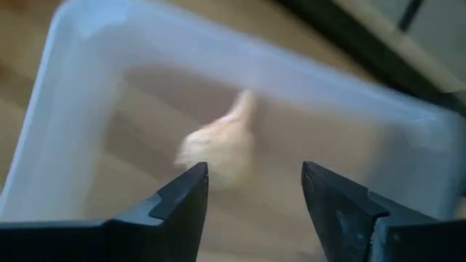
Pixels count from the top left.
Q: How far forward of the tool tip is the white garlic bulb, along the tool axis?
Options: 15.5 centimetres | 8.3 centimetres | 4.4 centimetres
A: 4.4 centimetres
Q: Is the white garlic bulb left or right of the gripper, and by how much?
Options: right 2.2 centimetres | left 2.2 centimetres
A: left 2.2 centimetres
